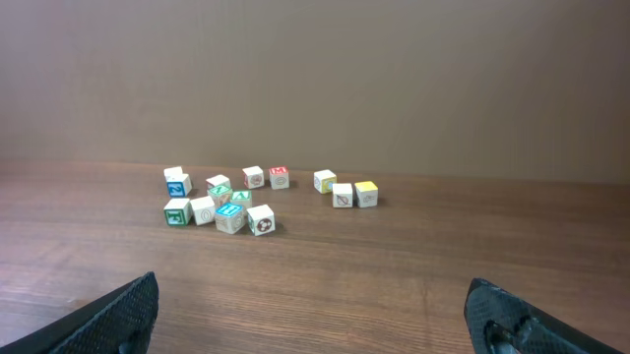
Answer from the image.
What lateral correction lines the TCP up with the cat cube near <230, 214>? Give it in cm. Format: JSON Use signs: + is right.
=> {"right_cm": -11.4}
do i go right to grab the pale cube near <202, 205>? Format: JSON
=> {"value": false}
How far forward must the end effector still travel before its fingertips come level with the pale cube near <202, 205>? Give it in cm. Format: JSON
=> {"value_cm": 33.5}
